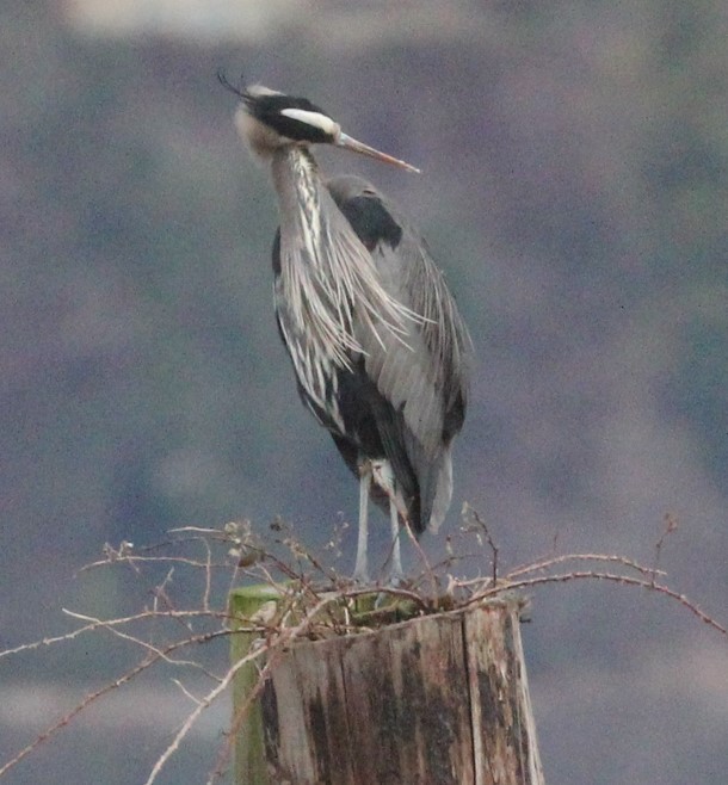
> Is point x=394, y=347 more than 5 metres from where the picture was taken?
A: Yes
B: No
B
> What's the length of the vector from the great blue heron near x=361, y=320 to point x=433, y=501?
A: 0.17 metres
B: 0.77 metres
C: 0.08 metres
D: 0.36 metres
D
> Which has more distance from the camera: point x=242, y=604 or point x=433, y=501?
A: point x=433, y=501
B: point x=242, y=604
A
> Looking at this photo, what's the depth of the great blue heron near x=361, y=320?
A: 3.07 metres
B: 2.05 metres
A
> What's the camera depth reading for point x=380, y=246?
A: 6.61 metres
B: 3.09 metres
B
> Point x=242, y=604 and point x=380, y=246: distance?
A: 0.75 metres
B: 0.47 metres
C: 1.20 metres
A
